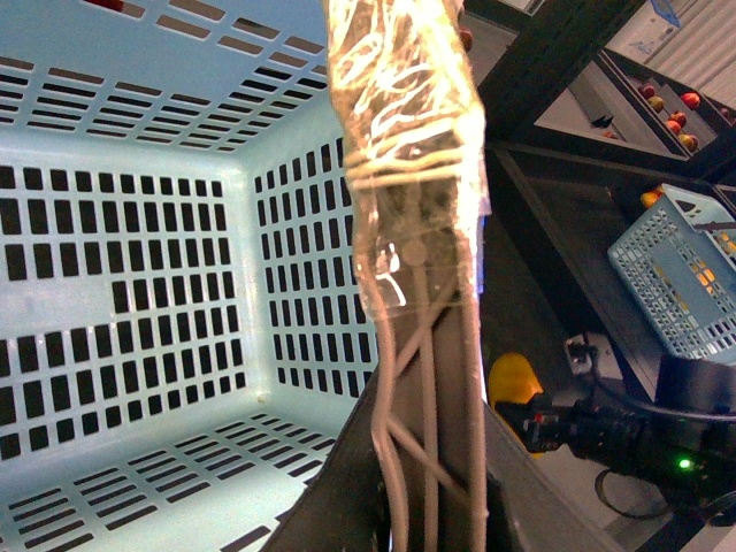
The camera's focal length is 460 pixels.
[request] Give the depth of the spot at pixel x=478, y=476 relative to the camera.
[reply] 6.4 centimetres.
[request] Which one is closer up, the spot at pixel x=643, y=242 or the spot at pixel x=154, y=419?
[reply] The spot at pixel x=154, y=419.
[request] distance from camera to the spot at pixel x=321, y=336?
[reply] 32.6 centimetres.
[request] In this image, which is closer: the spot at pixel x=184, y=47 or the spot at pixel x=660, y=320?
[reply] The spot at pixel x=184, y=47.
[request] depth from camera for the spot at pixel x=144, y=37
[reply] 21.2 centimetres.
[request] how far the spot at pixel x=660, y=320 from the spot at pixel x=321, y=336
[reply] 109.8 centimetres.
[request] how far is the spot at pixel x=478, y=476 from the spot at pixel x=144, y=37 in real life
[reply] 23.8 centimetres.
